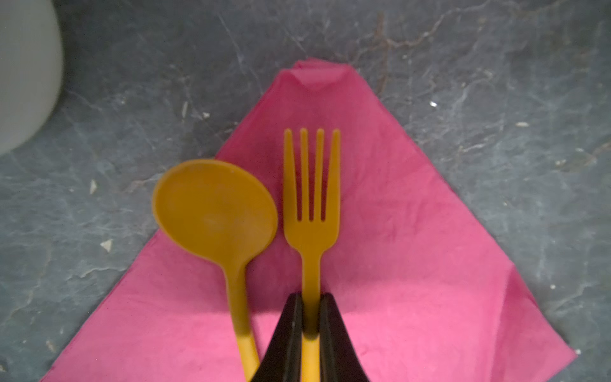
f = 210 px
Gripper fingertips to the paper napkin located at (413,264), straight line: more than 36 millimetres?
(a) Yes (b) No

(a)

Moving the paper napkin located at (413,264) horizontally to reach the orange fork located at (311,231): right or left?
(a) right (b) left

(b)

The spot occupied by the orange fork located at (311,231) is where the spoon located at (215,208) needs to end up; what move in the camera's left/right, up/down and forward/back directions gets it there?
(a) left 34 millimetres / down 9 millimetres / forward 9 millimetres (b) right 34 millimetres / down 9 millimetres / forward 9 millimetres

(b)

